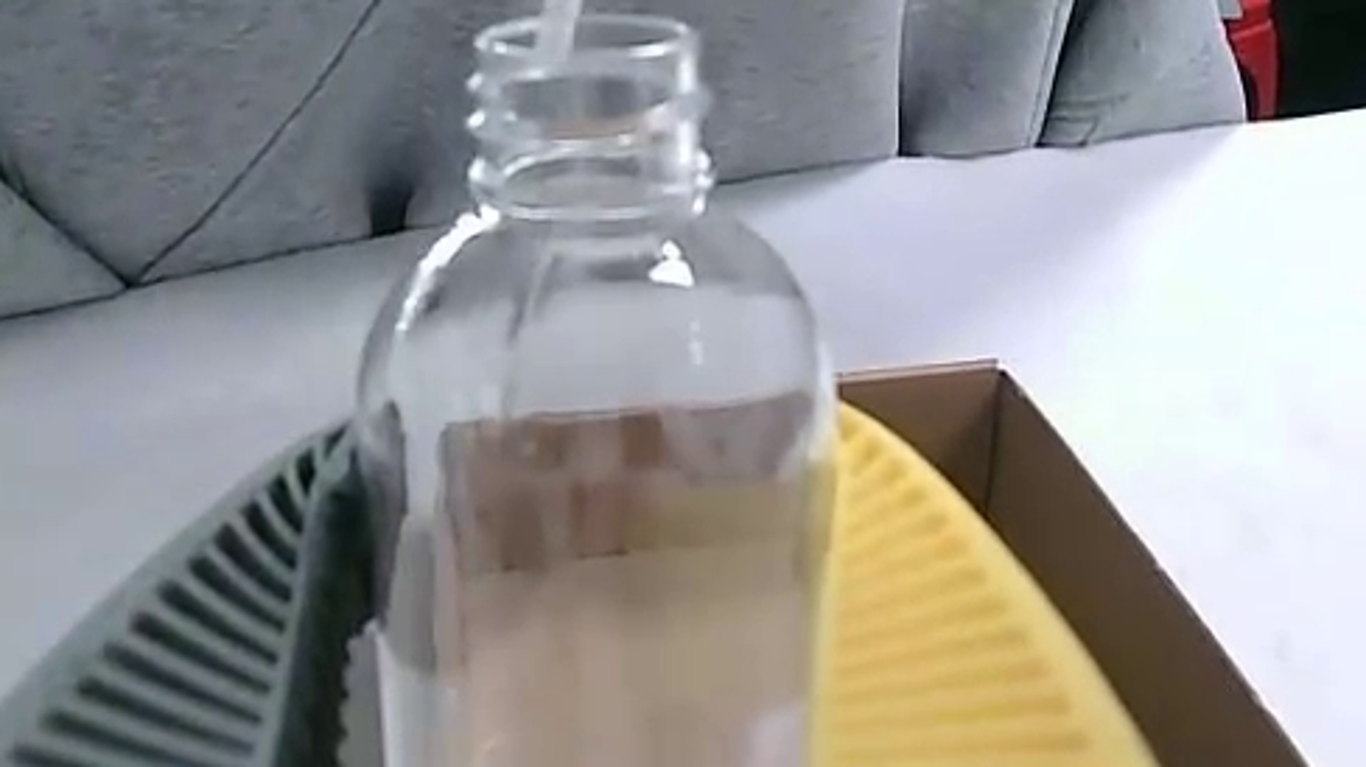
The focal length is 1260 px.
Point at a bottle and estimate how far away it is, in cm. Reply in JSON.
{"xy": [594, 432], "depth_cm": 10.1}
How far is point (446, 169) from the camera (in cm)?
43.9
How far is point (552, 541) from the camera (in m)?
0.102
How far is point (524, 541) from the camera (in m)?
0.103
